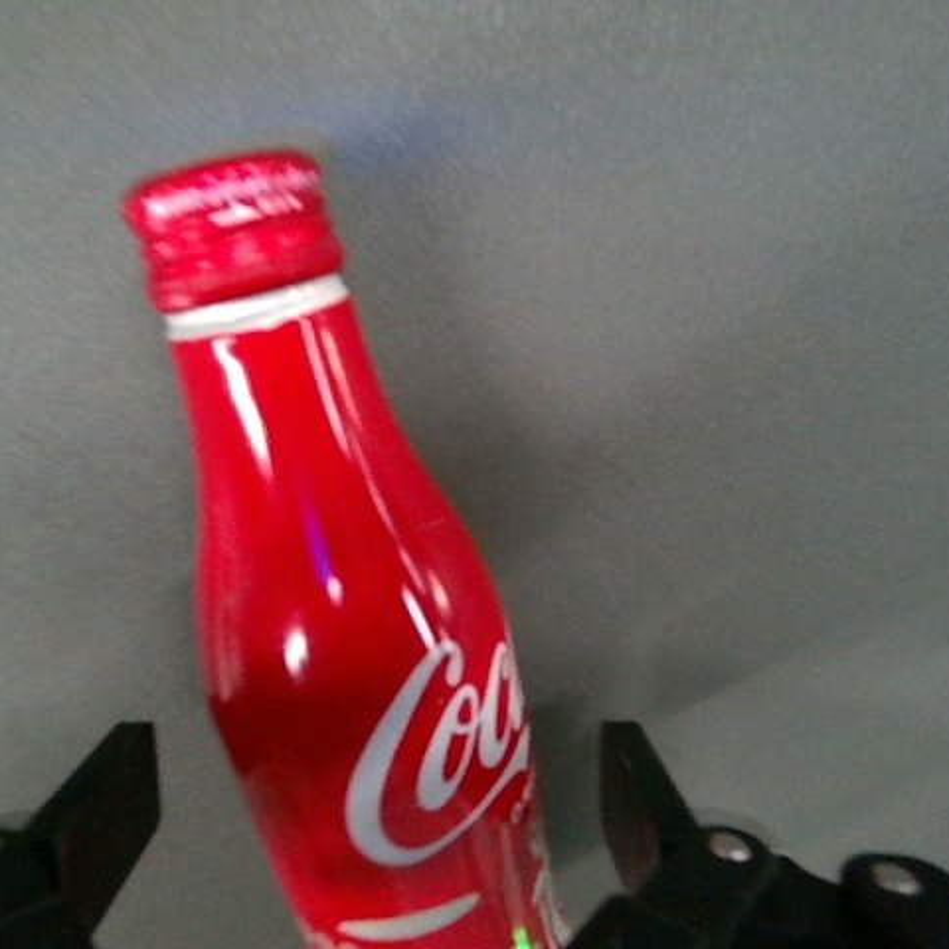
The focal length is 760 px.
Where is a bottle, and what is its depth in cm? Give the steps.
Position in the image: (341, 594)
Opposite edges: (197, 585), (472, 538)
Apparent size = √((472 - 197)² + (585 - 538)²) = 279 px
Real size ≈ 4.6 cm
Distance = focal length × real size / apparent size = 760 × 4.6 / 279 = 12.5 cm
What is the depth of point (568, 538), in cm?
15.1
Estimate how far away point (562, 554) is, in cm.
15.2
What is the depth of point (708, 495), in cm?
15.0
